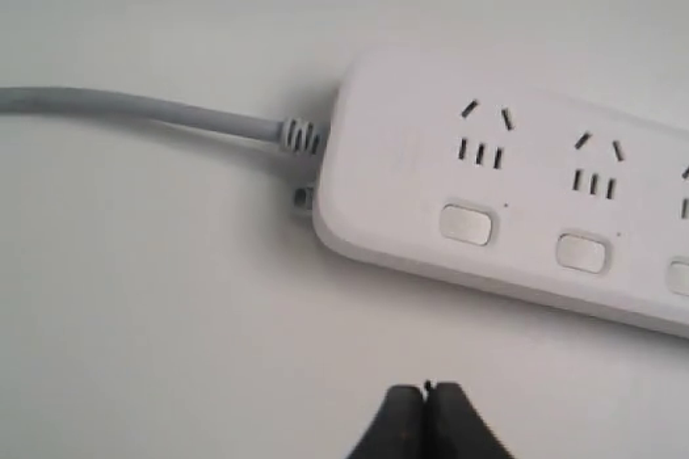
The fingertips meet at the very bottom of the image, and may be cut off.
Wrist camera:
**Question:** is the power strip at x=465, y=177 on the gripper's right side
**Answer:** yes

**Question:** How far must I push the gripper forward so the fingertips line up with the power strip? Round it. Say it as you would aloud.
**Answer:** eleven centimetres

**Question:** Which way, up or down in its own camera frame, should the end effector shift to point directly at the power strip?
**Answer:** up

